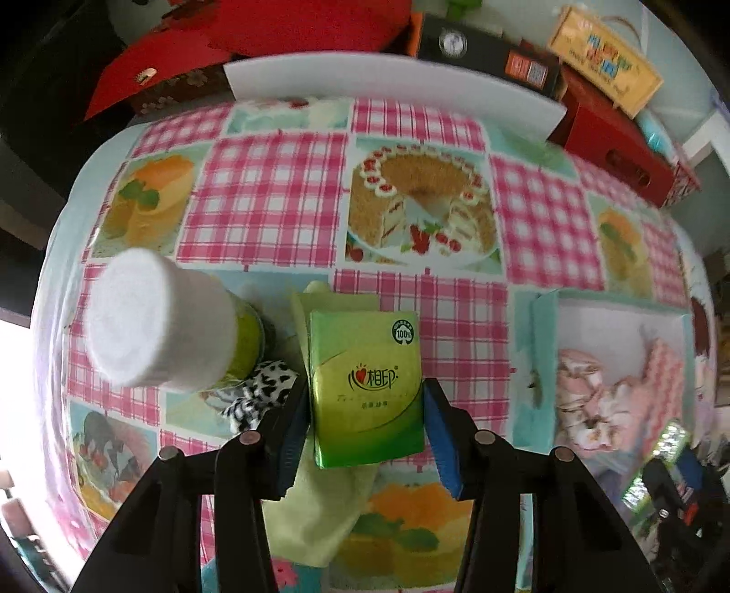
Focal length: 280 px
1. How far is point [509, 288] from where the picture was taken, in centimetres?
18.3cm
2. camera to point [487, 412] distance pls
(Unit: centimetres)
16.4cm
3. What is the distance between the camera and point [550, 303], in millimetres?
152mm
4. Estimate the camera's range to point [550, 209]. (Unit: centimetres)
20.0cm
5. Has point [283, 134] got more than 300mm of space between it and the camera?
No
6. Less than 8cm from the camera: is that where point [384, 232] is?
No
